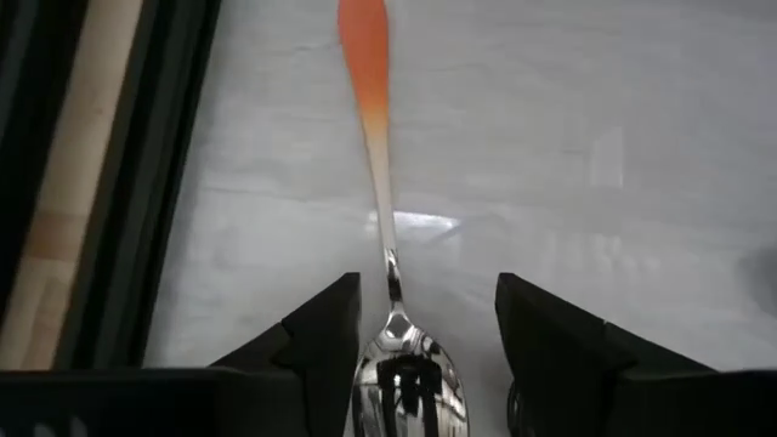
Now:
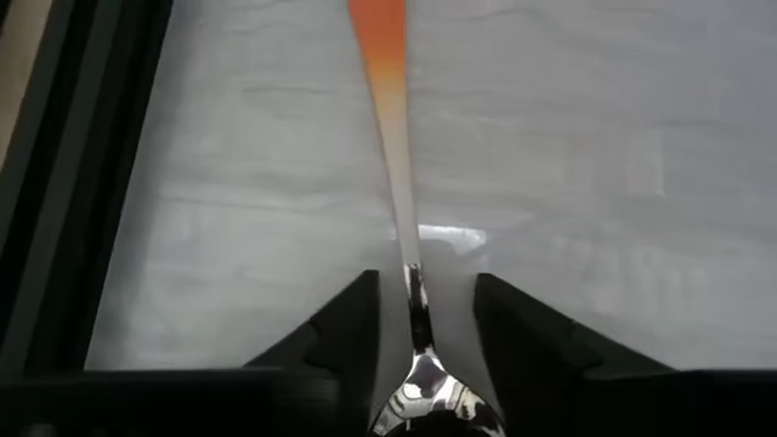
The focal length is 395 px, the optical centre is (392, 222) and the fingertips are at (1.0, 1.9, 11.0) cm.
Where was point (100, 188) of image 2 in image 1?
[161, 196]
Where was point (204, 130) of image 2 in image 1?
[236, 145]
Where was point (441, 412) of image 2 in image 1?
[407, 348]
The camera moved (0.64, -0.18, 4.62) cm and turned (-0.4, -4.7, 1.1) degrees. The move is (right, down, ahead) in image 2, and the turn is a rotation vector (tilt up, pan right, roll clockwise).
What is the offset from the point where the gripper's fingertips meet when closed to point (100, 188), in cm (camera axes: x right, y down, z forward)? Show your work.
Same point in image 1: (161, 196)
Lens distortion: small
With the camera's turn undone = (161, 196) rotated by (0.4, 4.7, -1.1) degrees = (202, 198)
Shift in x = 202 - 100 = 102 px
Pixels from centre = 202 - 392 = -190 px
Depth = (focal length × move right - pixels from centre × move ahead) / shift = (395 × 0.64 - (-190) × 4.62) / 102 = (252.8 - (-877.8)) / 102 = 1130.6 / 102 = 11.1 cm
Right of the camera = (x - centre x) × depth / focal length = (100 - 392) × 11.1 / 395 = -8.2 cm
Down from the camera = (y - centre y) × depth / focal length = (188 - 222) × 11.1 / 395 = -1.0 cm
Offset = (right, down, depth) - fingertips = (-8.2, -1.0, 11.1) - (1.0, 1.9, 11.0) = (-9.2, -2.9, 0.1) cm
Between the fingers? no
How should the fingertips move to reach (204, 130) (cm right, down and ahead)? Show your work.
Same point in image 1: (236, 145)
Lens distortion: small
With the camera's turn undone = (236, 145) rotated by (0.4, 4.7, -1.1) degrees = (271, 147)
Shift in x = 271 - 204 = 67 px
Pixels from centre = 271 - 392 = -121 px
Depth = (focal length × move right - pixels from centre × move ahead) / shift = (395 × 0.64 - (-121) × 4.62) / 67 = (252.8 - (-559.02)) / 67 = 811.82 / 67 = 12.1 cm
Right of the camera = (x - centre x) × depth / focal length = (204 - 392) × 12.1 / 395 = -5.8 cm
Down from the camera = (y - centre y) × depth / focal length = (130 - 222) × 12.1 / 395 = -2.8 cm
Offset = (right, down, depth) - fingertips = (-5.8, -2.8, 12.1) - (1.0, 1.9, 11.0) = (-6.8, -4.7, 1.1) cm
Between the fingers? no
